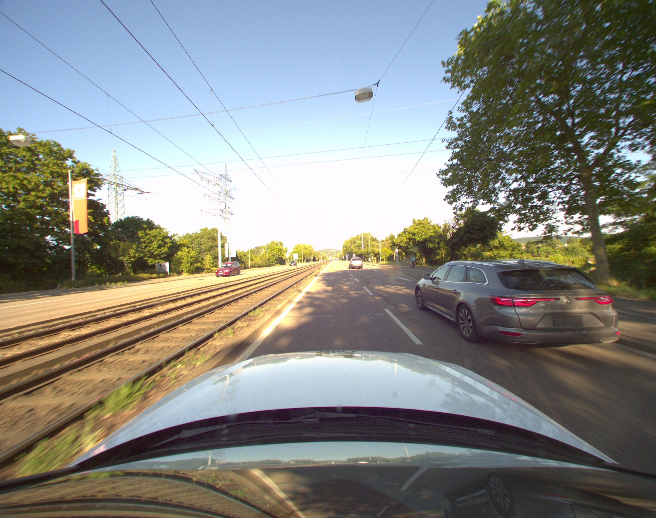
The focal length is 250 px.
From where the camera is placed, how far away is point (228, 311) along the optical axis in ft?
27.7

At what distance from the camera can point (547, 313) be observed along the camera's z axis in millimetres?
3089

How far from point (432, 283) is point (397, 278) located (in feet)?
40.6

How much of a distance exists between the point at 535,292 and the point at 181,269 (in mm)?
40058

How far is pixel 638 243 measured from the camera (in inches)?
709

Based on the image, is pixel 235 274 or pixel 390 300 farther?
pixel 235 274

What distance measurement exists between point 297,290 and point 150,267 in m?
34.5

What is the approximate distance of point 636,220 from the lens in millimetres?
18738

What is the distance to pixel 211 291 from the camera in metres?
14.4

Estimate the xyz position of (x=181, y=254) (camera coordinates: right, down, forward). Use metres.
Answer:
(-21.84, -0.42, 35.40)

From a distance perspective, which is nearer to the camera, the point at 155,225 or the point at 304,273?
the point at 304,273

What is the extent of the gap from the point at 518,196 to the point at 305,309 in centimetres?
1141

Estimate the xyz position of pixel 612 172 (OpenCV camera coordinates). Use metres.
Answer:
(11.49, -3.46, 10.07)

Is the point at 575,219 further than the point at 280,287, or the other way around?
the point at 280,287

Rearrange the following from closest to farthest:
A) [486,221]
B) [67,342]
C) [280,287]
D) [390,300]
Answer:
1. [67,342]
2. [390,300]
3. [280,287]
4. [486,221]

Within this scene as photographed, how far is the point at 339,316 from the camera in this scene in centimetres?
687

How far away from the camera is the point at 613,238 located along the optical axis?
67.8 feet

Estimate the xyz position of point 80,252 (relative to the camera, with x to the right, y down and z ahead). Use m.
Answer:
(-25.67, -0.50, 24.99)

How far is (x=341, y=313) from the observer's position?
7.03 metres

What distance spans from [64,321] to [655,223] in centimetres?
3189

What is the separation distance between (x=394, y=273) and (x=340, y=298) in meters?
15.0

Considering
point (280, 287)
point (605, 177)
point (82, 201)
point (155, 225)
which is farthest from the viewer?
point (155, 225)

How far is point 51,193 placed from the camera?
22.1 metres
